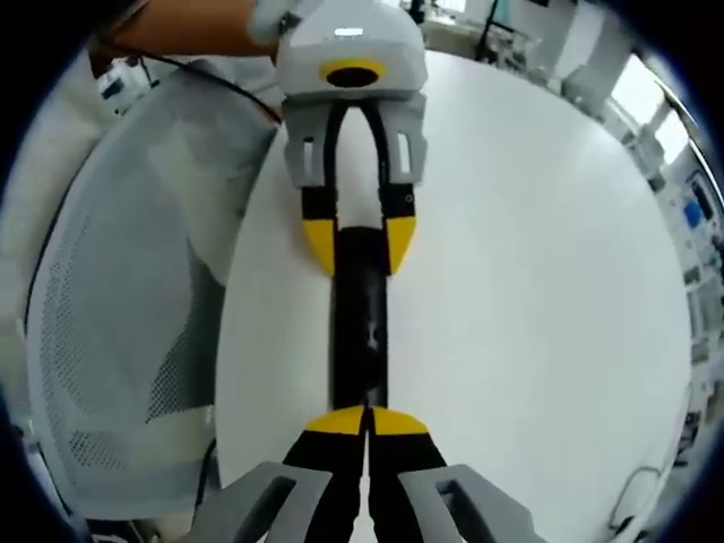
pixel (x=554, y=267) rearward offset from pixel (x=513, y=386): 3.1 cm
distance from camera to pixel (x=526, y=324): 17.6 cm
depth margin pixel (x=246, y=236) over pixel (x=484, y=468): 5.8 cm
pixel (x=500, y=272)/pixel (x=457, y=388) farther from lens: pixel (x=500, y=272)
pixel (x=457, y=388) → pixel (x=513, y=386) length: 5.4 cm
